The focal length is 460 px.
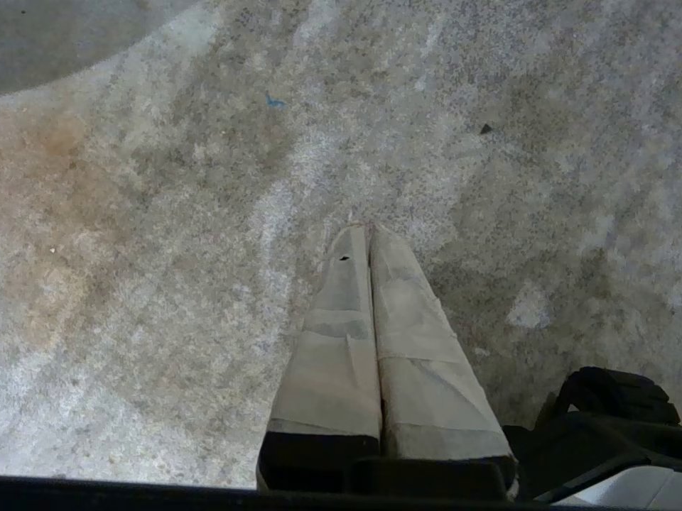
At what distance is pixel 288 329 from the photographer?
1.802ft

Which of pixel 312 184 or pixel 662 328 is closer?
pixel 312 184

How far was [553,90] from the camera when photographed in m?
0.53

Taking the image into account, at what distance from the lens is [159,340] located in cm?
54.5

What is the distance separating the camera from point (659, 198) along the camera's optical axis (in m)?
0.55

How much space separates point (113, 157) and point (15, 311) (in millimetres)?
224

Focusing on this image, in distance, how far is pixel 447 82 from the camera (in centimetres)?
52.1

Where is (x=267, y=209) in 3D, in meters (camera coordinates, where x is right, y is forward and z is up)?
(-0.086, 0.530, 0.054)

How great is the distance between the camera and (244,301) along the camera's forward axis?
1.782 ft

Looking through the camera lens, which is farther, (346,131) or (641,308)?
(641,308)

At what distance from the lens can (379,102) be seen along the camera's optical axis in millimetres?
520

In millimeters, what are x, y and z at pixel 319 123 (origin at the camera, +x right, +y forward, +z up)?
(-25, 521, 149)

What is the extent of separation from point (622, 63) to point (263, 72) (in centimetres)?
40.2

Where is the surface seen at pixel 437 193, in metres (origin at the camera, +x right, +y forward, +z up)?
(0.111, 0.537, 0.071)

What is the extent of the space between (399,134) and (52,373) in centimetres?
50.8

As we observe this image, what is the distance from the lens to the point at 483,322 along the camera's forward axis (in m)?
0.56

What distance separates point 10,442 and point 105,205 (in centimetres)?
33.0

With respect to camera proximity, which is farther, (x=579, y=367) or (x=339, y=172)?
(x=579, y=367)

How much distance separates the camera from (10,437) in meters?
0.56

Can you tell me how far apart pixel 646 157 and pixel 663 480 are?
1.217 feet

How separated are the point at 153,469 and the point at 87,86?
1.536 ft
